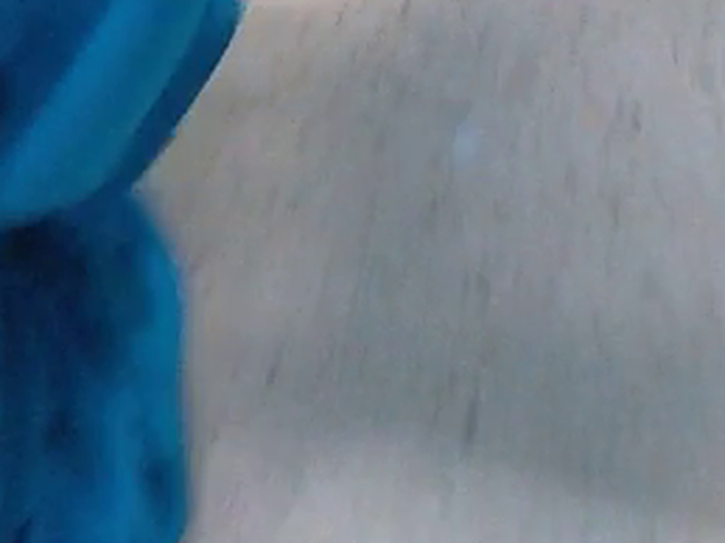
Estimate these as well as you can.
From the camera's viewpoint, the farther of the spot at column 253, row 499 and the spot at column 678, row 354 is the spot at column 253, row 499.
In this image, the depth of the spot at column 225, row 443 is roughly 30.6 centimeters.
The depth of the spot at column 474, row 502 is 28.2 centimeters.
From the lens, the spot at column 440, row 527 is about 28.6 centimeters away.
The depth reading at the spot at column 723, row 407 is 25.6 centimeters.
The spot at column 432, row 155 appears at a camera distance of 26.9 centimeters.
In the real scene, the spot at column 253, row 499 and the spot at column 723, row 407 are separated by 12.6 centimeters, point to point.
